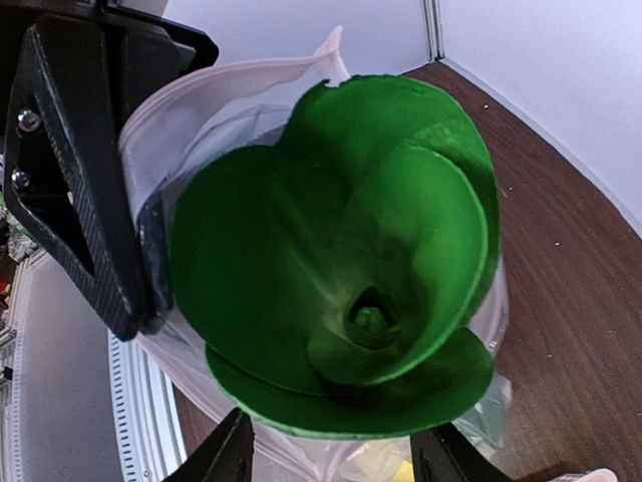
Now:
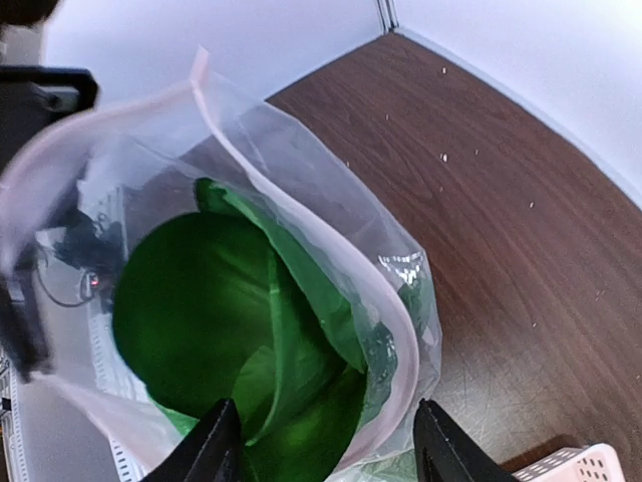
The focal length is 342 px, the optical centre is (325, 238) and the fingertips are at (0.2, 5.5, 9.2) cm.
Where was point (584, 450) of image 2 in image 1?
[586, 474]
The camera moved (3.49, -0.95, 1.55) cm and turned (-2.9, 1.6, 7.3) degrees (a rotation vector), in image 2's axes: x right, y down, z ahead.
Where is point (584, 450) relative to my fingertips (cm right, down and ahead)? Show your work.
Same point in image 1: (586, 474)
Lens distortion: too large to triangulate
Depth: about 18.7 cm
Right of the camera: about 21.5 cm
Down from the camera: about 17.5 cm
Offset = (right, down, depth) - fingertips = (21.5, 17.5, 18.7) - (0.2, 5.5, 9.2) = (21.3, 12.0, 9.5) cm
Between the fingers? no
